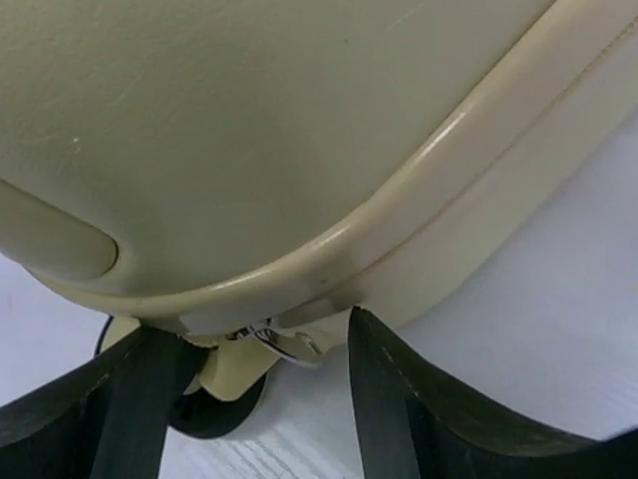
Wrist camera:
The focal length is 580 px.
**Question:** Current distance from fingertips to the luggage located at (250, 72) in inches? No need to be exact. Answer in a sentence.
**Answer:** I'd put it at 3 in.

